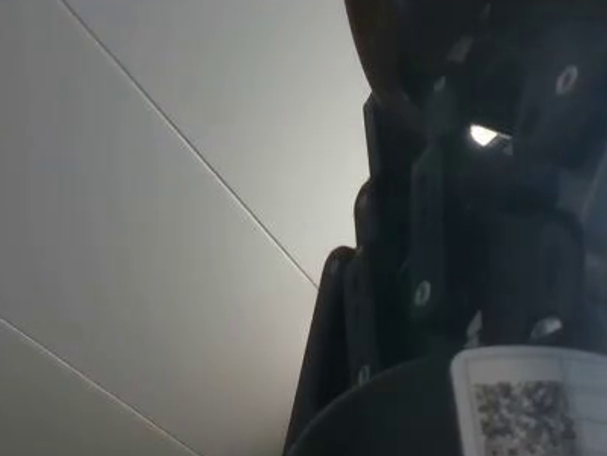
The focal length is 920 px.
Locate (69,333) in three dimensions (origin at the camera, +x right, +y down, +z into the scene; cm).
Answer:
(-37.2, 16.7, 147.2)

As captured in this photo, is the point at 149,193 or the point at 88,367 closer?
the point at 149,193

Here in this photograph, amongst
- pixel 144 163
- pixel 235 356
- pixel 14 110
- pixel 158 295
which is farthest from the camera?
pixel 235 356

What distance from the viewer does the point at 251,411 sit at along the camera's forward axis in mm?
1799

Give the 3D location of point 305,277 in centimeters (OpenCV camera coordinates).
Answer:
(0.4, 8.9, 165.6)

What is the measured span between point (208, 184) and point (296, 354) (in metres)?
0.468

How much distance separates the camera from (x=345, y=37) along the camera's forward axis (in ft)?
4.544

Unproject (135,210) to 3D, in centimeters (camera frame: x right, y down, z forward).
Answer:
(-25.5, -2.7, 140.4)

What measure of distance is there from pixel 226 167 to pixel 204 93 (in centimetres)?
14.1

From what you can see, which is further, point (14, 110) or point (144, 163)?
point (144, 163)

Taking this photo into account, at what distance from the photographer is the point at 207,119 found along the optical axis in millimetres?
1373

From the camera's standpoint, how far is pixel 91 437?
5.334 feet

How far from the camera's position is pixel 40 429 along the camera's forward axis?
1.557m

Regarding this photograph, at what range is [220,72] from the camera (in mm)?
1336

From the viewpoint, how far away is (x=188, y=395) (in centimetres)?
169.3

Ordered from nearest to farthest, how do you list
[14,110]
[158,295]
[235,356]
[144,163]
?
[14,110] → [144,163] → [158,295] → [235,356]

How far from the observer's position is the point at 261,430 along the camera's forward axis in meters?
1.845

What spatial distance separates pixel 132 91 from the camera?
129.4cm

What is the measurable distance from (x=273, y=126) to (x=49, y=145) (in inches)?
13.56

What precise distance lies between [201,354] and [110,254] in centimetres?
31.3

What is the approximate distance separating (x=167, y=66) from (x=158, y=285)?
38.7cm

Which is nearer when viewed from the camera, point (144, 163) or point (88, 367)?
point (144, 163)

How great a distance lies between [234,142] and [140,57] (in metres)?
0.215
